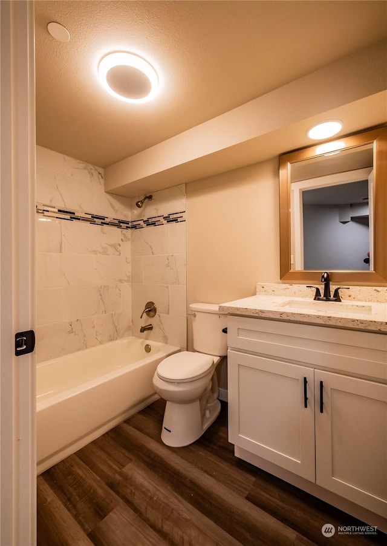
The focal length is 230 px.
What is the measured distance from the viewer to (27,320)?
2.07ft

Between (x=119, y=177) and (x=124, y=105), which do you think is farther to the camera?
(x=119, y=177)

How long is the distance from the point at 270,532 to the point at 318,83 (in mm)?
2164

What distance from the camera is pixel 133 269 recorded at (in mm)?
2699

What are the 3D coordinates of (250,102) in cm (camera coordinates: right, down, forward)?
(35, -106, 144)

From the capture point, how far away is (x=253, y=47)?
3.64 feet

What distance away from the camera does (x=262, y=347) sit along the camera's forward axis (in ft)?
4.01

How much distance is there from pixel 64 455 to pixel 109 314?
1254 millimetres

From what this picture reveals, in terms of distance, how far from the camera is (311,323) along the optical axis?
109cm

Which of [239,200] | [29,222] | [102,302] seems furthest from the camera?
[102,302]

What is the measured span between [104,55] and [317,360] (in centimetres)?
179

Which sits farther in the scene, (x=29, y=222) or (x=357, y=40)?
(x=357, y=40)

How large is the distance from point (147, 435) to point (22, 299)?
1457mm

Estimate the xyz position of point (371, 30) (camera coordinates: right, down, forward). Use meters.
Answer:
(0.79, -1.07, 1.03)

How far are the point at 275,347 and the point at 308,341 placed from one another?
163mm

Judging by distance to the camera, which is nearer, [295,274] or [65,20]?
[65,20]

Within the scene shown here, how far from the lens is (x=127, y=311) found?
2.68 metres

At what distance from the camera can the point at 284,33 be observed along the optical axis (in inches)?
41.1

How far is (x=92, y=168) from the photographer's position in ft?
7.63

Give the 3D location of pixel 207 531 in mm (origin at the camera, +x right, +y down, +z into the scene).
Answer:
(62, 1127, 1011)

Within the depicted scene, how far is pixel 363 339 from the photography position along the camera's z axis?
38.3 inches

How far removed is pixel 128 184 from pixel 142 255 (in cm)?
75

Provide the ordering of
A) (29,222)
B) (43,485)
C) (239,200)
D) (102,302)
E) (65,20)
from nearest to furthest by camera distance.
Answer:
1. (29,222)
2. (65,20)
3. (43,485)
4. (239,200)
5. (102,302)
